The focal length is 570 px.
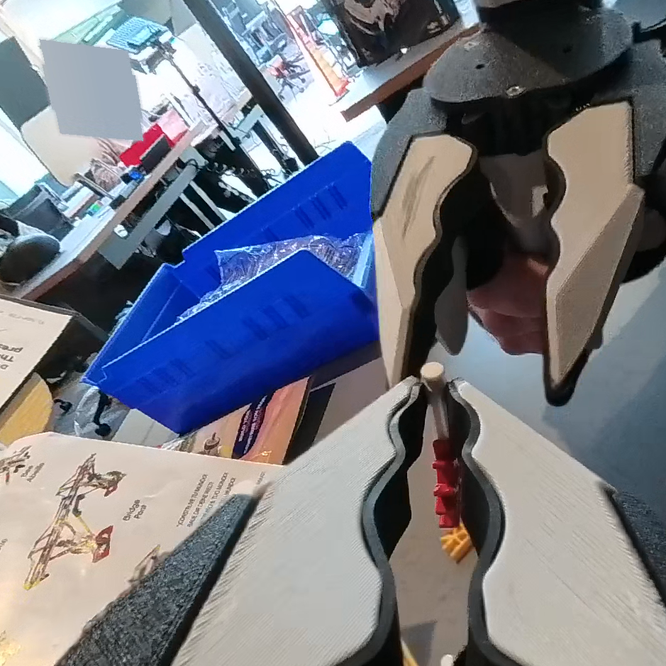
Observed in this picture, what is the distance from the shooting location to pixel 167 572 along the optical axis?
8.2 cm

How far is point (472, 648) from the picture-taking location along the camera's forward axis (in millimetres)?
65

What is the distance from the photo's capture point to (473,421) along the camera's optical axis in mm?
112

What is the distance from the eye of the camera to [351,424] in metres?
0.11

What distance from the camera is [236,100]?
351.9cm

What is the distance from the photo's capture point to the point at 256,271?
0.64m

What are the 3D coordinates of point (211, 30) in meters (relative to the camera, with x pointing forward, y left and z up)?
(1.525, 0.246, 0.645)

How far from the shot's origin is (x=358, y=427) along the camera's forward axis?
112 mm

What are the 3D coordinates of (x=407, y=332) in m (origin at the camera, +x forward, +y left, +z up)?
(0.158, -0.021, -0.001)

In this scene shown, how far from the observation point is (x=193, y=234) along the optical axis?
11.116ft

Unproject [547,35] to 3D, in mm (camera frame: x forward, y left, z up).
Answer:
(214, -77, 101)

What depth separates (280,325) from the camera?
513 mm
